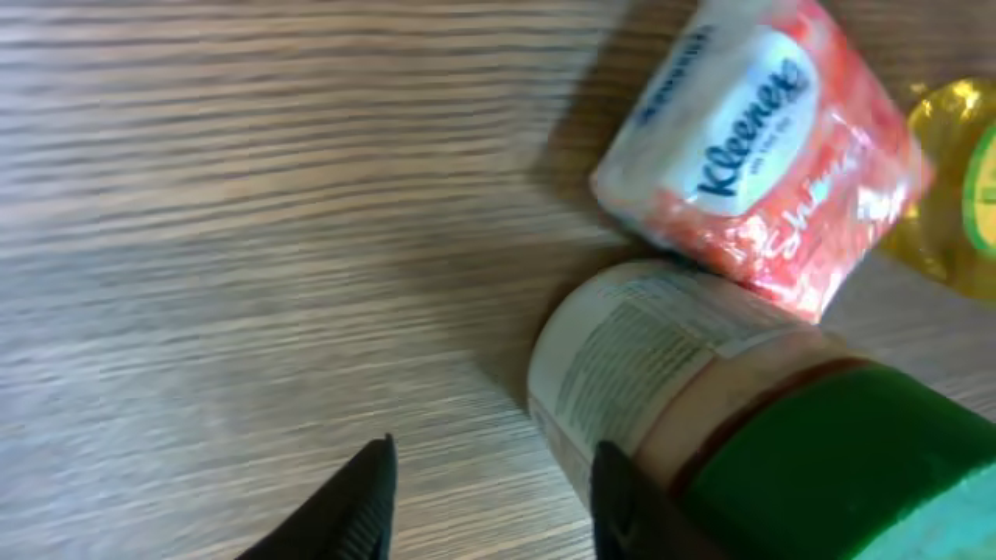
1. With y growing downward, would a filter keeping objects whose y is greater than the y of the packet near <763, 171> keep the smooth green plastic lid near <852, 475>?
Yes
2. Suppose the robot wants the smooth green plastic lid near <852, 475> dead centre in its view. Should it rotate the camera left or right?
Right
